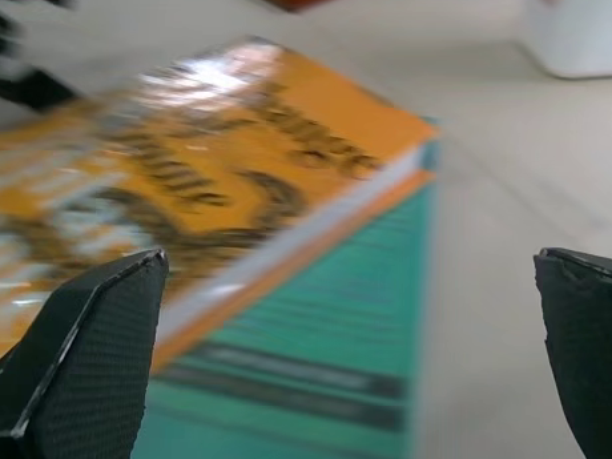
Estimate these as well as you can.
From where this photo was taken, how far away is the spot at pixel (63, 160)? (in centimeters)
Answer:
About 25.4 centimetres.
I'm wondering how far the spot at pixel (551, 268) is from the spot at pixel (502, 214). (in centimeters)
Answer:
About 22.2 centimetres.
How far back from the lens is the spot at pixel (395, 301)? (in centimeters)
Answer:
About 23.2 centimetres.
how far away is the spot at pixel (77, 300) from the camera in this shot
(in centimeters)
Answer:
About 7.3 centimetres.
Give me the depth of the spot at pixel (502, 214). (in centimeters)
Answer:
About 30.6 centimetres.
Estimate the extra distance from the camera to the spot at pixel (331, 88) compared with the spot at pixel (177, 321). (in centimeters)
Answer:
About 8.3 centimetres.
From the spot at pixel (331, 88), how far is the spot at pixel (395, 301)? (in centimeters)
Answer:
About 12.8 centimetres.
